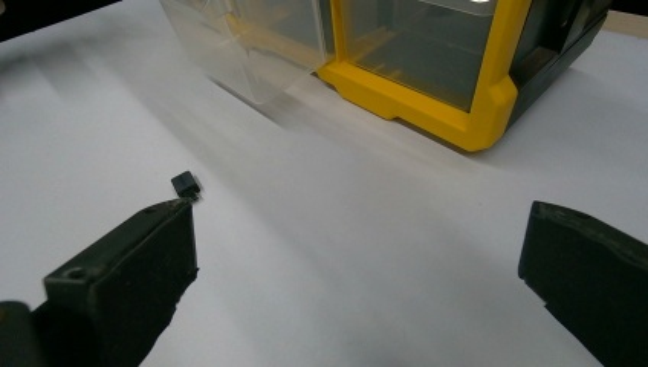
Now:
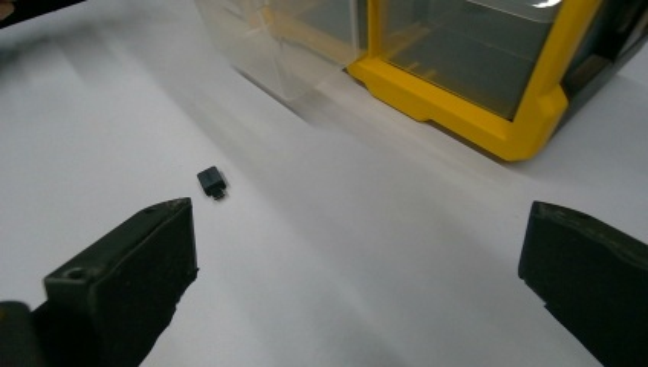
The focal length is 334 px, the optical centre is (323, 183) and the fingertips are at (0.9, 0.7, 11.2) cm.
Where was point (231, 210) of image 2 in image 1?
[205, 212]
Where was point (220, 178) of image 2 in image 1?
[194, 182]
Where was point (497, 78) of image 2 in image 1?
[453, 73]
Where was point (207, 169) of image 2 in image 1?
[181, 174]
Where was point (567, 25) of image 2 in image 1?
[505, 16]
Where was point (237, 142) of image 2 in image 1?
[211, 148]
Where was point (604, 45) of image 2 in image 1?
[548, 37]
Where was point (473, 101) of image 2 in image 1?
[435, 97]
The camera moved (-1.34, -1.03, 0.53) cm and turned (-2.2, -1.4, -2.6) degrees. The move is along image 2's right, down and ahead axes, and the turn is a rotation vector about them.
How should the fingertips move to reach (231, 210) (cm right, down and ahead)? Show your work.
In image 1: (205, 212)
Lens distortion: small
With the camera's turn undone = (205, 212) rotated by (2.2, 1.4, 2.6) degrees = (213, 194)
Shift in x = 213 − 231 = -18 px
Pixels from centre = 213 − 323 = -110 px
Depth = (focal length × move right − pixels from centre × move ahead) ÷ shift = (334 × (-1.34) − (-110) × 0.53) ÷ (-18) = (-447.56 − (-58.3)) ÷ (-18) = -389.26 ÷ (-18) = 21.6 cm
Right of the camera = (x − centre x) × depth ÷ focal length = (231 − 323) × 21.6 ÷ 334 = -5.9 cm
Down from the camera = (y − centre y) × depth ÷ focal length = (210 − 183) × 21.6 ÷ 334 = 1.7 cm
Offset = (right, down, depth) − fingertips = (-5.9, 1.7, 21.6) − (0.9, 0.7, 11.2) = (-6.8, 1.0, 10.4) cm
Would closing now pinch that exact spot? no
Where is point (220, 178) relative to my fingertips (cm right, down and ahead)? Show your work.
In image 1: (194, 182)
Lens distortion: small, but the shift is too small to rely on once the turn is undone
Depth ≈ 22.3 cm
Right of the camera = (x − centre x) × depth ÷ focal length = (220 − 323) × 22.3 ÷ 334 = -6.9 cm
Down from the camera = (y − centre y) × depth ÷ focal length = (178 − 183) × 22.3 ÷ 334 = -0.3 cm
Offset = (right, down, depth) − fingertips = (-6.9, -0.3, 22.3) − (0.9, 0.7, 11.2) = (-7.8, -1.0, 11.1) cm
Would closing now pinch that exact spot? no
